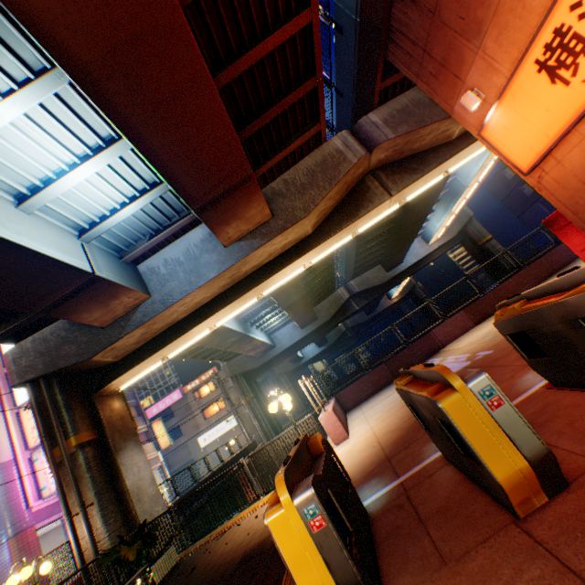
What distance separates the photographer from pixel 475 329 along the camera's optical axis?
1281 centimetres

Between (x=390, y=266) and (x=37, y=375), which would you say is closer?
(x=37, y=375)

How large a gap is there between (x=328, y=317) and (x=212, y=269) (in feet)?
73.4

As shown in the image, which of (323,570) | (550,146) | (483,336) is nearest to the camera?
(323,570)

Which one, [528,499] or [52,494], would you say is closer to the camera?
[528,499]

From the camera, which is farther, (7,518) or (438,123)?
(7,518)

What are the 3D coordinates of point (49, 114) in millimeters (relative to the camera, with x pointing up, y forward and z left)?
(3718, 6117, 5075)

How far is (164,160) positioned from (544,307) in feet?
24.3

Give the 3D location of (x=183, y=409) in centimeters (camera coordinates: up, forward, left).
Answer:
(-1744, 4378, 1635)

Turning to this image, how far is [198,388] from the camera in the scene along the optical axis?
147 ft

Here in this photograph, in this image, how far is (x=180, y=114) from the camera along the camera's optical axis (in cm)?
607

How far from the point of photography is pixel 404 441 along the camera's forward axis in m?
5.45

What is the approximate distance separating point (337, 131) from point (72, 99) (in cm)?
1195

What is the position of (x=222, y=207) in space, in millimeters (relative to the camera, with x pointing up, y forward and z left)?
(2650, 9070, 2168)

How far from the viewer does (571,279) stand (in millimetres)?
2953

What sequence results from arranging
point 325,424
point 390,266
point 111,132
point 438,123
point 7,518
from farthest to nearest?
point 390,266 → point 7,518 → point 438,123 → point 325,424 → point 111,132

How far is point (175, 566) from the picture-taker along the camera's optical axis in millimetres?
7191

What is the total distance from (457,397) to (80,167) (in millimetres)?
8852

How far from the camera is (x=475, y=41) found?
659cm

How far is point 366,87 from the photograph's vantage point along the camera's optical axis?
1102 centimetres

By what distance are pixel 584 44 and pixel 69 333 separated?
51.3 ft

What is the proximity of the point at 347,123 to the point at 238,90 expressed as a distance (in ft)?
23.9

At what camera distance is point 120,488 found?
10625 mm
